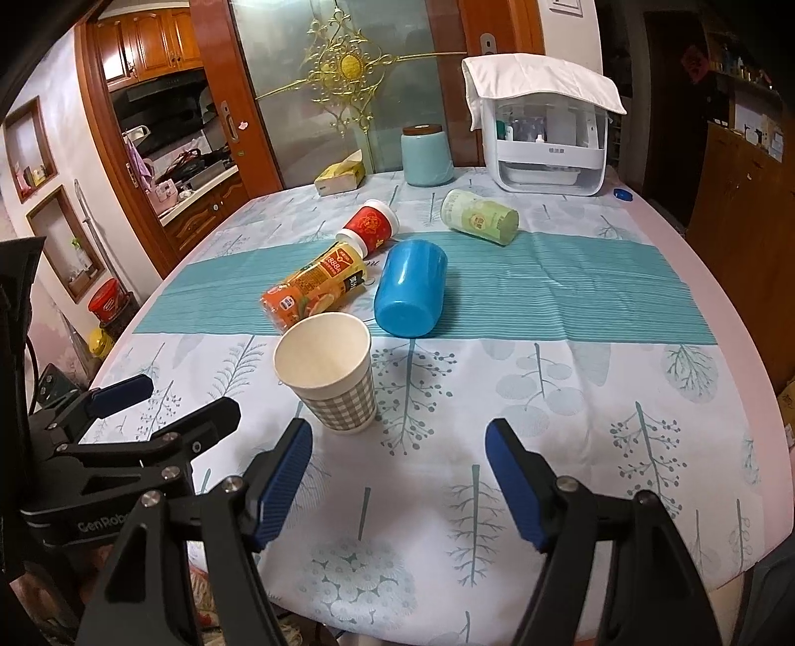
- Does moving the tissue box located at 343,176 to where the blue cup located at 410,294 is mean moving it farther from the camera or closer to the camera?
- Closer.
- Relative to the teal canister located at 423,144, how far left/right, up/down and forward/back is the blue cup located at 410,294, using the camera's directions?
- Left 4.1 centimeters / down 36.5 centimeters / back 25.1 centimeters.
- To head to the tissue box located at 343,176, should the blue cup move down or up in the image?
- Up.
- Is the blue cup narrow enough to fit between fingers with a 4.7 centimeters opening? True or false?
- False.
